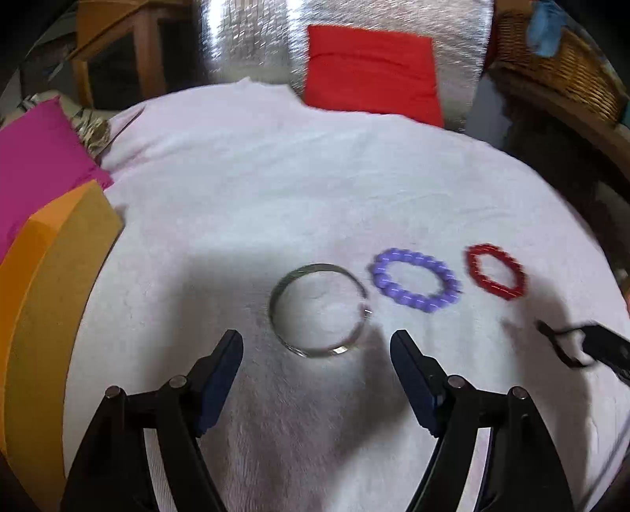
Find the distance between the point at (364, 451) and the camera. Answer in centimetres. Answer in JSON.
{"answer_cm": 9.5}
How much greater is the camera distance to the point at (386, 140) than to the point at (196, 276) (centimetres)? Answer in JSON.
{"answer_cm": 16.6}
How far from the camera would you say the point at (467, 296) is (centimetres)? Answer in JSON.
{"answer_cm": 15.0}
